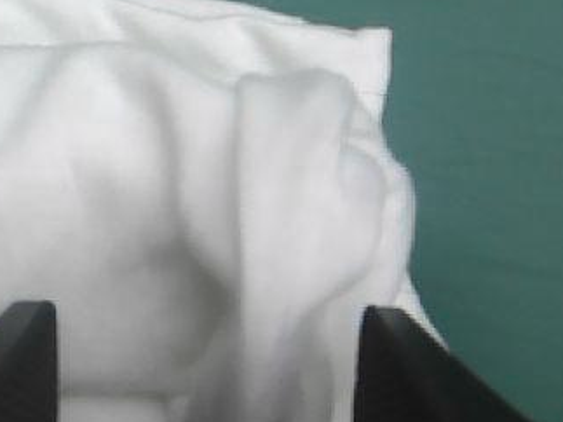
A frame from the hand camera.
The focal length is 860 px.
So how far away from us is the point at (443,372) in this picture?
(A) 0.103 m
(B) 0.224 m
(C) 0.047 m
A
In this picture, how far from the camera is the point at (436,206)?
(A) 0.252 m
(B) 0.176 m
B
Under 0.062 m from the camera, the point at (455,381)?
(A) No
(B) Yes
A
Is the camera more than 0.08 m away from the point at (520,269)?
(A) No
(B) Yes
B
Camera-to-point at (436,220) range?
(A) 0.342 m
(B) 0.662 m
(C) 1.285 m
(D) 0.176 m
D
0.3 m: is the point at (502,330) farther than that from the camera?
(A) Yes
(B) No
B
what depth is the point at (455,251) at
(A) 0.277 m
(B) 0.113 m
(C) 0.177 m
(D) 0.072 m
C
